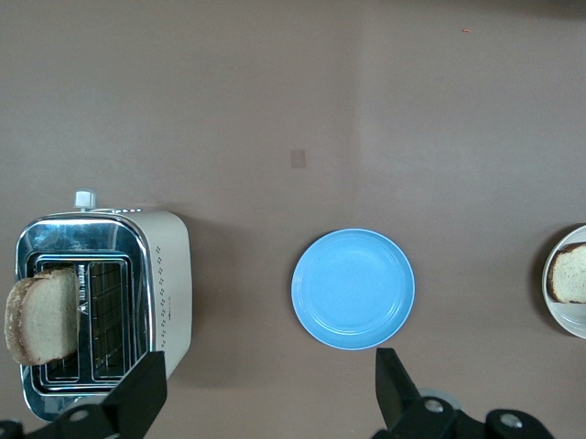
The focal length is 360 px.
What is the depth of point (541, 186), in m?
0.584
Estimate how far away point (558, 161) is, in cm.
58.1
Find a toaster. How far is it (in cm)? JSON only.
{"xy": [129, 258], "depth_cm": 39.6}
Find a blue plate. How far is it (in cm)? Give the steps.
Position in the image: (352, 287)
Edge pixels: (292, 289), (414, 289)
Size in pixels = 414 - 292 = 122 px
Actual size ~ 19.6 cm
Distance from the camera = focal length * actual size / size in pixels = 360 * 19.6 / 122 = 57.8 cm
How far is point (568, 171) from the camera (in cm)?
58.3
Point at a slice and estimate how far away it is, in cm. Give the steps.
Position in the image: (41, 304)
Edge pixels: (41, 272), (41, 363)
Size in pixels = 363 - 272 = 91 px
Actual size ~ 9.7 cm
Distance from the camera = focal length * actual size / size in pixels = 360 * 9.7 / 91 = 38.4 cm
